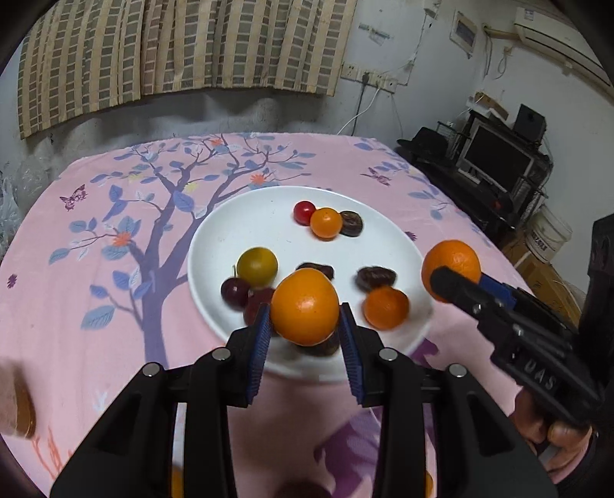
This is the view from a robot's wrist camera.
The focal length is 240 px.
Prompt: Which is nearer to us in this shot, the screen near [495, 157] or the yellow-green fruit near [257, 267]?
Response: yellow-green fruit

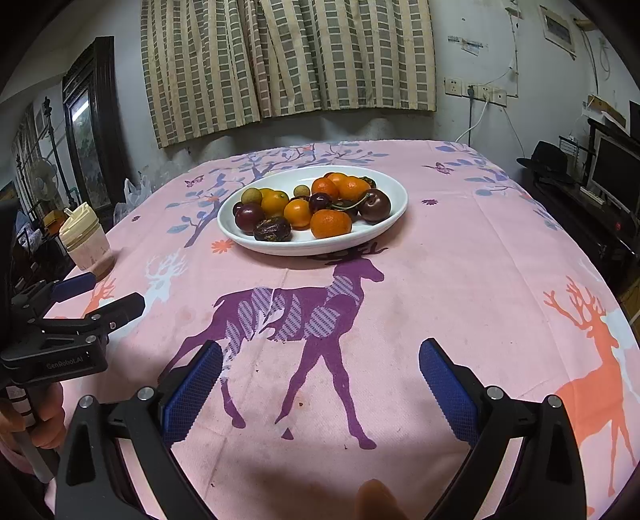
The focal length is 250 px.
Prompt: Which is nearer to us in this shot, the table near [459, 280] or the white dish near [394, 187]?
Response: table

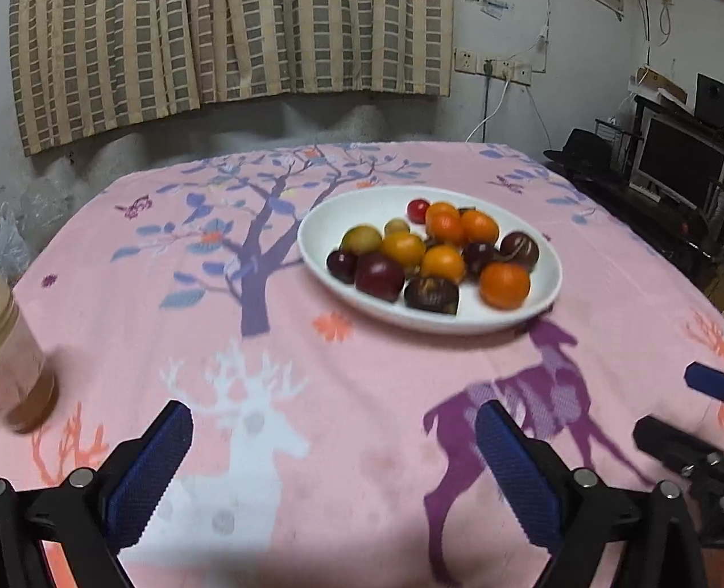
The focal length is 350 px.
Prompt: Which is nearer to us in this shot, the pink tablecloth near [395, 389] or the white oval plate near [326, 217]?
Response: pink tablecloth

